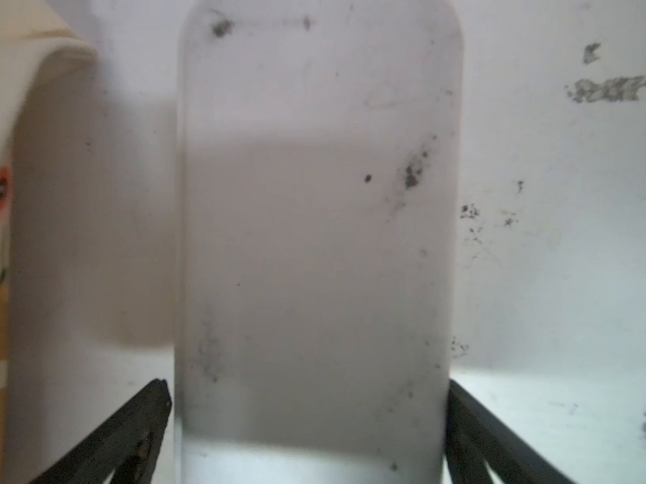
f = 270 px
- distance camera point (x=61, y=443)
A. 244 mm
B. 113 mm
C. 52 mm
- B. 113 mm
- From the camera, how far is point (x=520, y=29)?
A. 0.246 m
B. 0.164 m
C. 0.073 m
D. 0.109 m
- D. 0.109 m
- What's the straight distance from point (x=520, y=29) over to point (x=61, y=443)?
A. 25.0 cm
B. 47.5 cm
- A. 25.0 cm
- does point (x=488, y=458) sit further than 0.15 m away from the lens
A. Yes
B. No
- B. No
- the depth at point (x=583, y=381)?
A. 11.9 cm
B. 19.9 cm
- A. 11.9 cm
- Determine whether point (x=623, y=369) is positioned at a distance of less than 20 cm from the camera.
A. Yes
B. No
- A. Yes
